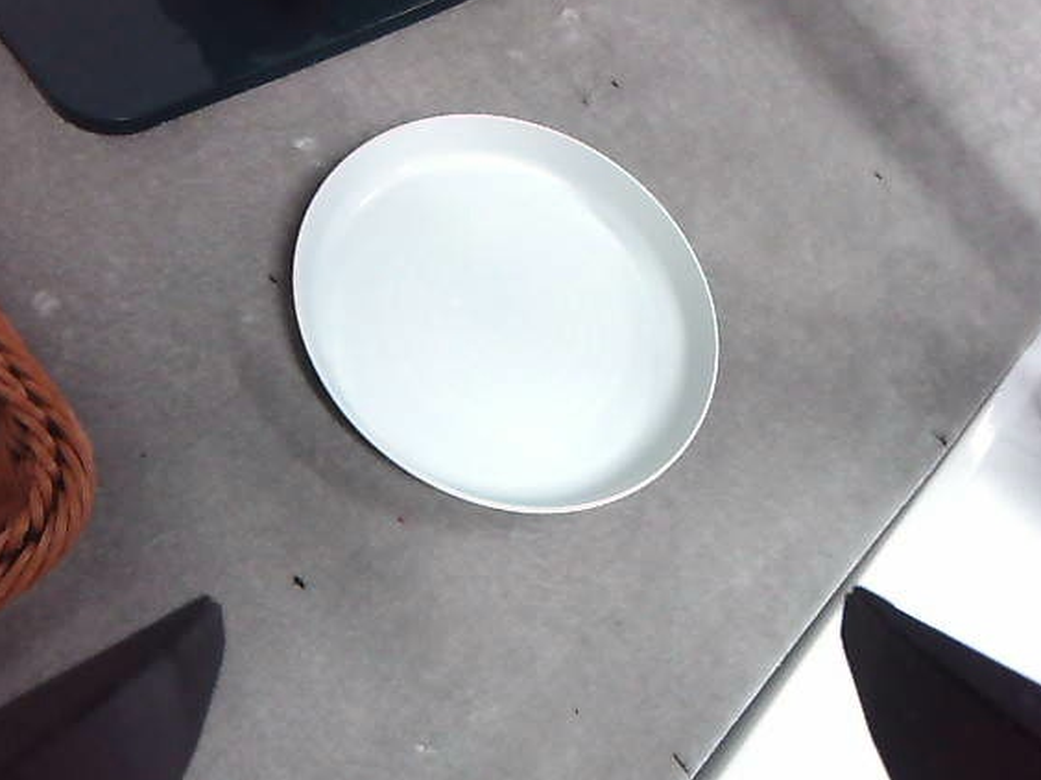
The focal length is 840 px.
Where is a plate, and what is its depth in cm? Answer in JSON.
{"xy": [504, 307], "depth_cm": 36.8}
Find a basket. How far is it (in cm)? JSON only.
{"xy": [11, 449], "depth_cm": 23.3}
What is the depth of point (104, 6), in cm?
35.3
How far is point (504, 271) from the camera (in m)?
0.375
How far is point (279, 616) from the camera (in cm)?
29.4
